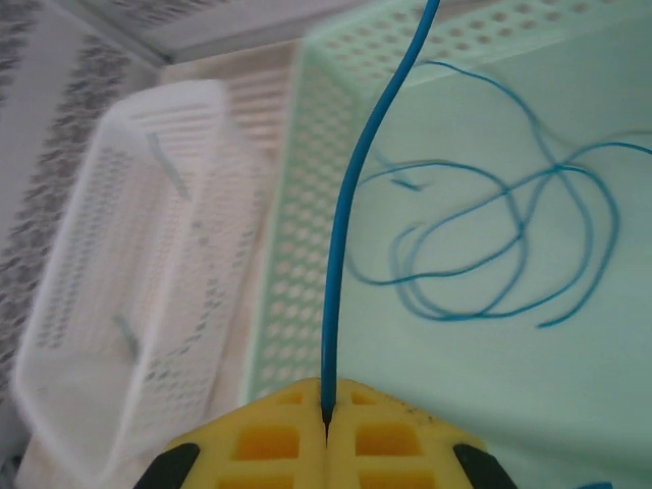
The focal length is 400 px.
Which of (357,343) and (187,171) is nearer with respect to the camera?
(357,343)

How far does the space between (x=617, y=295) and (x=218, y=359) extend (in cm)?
33.0

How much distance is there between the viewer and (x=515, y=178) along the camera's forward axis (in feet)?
0.880

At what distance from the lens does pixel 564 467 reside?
0.215 metres

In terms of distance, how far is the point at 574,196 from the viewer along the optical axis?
9.63 inches

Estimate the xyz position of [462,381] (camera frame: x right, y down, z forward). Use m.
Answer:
(0.088, 0.086, 0.258)

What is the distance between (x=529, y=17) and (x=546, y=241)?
5.88 inches

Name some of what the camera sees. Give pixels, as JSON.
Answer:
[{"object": "blue cable", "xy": [338, 234]}]

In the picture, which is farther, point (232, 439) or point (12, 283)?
point (12, 283)

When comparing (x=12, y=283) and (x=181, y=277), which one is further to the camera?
(x=12, y=283)

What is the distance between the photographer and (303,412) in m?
0.074

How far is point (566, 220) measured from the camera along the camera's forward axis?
24.4 centimetres

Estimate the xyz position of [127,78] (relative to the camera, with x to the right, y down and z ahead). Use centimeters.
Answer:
(-34.3, -29.3, 68.6)

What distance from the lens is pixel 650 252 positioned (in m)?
0.215

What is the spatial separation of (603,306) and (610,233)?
0.138 ft

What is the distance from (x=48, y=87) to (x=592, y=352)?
2.472 feet

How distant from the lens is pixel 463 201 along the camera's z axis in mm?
287

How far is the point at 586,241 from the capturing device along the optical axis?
23.4 centimetres
